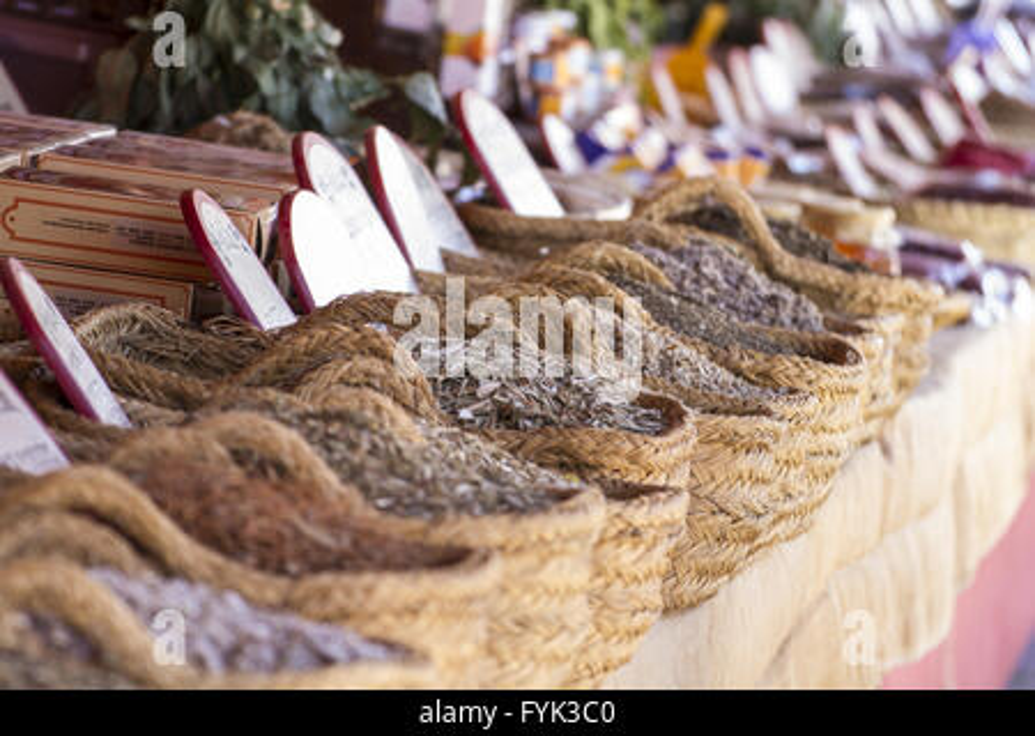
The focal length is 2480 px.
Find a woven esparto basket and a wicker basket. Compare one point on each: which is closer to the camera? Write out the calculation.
Woven esparto basket: at (783, 369), depth ≈ 247.9 cm
Wicker basket: at (520, 541), depth ≈ 188.6 cm
Compare the depths: 188.6 < 247.9
Closer: wicker basket
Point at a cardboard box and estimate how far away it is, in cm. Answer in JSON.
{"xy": [178, 164], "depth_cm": 268.1}
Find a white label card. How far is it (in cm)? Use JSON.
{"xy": [350, 221], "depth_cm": 263.3}
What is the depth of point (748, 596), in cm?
257.1
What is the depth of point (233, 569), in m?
1.79
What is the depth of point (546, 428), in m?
2.15
